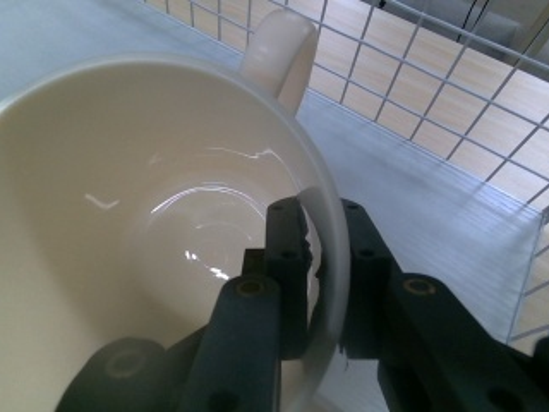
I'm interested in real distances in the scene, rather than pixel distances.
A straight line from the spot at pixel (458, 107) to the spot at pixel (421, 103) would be 2.9 centimetres long.
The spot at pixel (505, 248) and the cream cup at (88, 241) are 20.0 centimetres apart.
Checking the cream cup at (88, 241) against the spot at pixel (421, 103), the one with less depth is the cream cup at (88, 241).
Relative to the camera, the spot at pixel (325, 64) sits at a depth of 28.0 centimetres.
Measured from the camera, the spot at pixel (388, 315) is 7.1 centimetres away.
